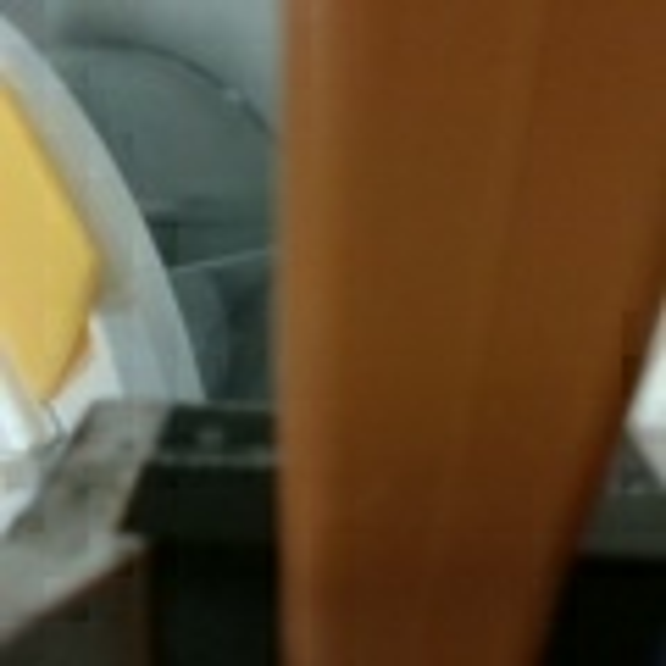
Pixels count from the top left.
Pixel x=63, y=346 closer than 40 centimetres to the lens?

yes

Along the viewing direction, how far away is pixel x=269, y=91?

The camera is 26.5 centimetres from pixel x=269, y=91.

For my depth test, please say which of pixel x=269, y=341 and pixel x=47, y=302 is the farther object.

My answer is pixel x=269, y=341.

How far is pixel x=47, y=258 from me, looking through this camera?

That's 17.6 centimetres.

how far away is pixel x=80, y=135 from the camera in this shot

Its depth is about 18.6 centimetres.

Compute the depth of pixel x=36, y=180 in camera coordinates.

17.3 centimetres or so.

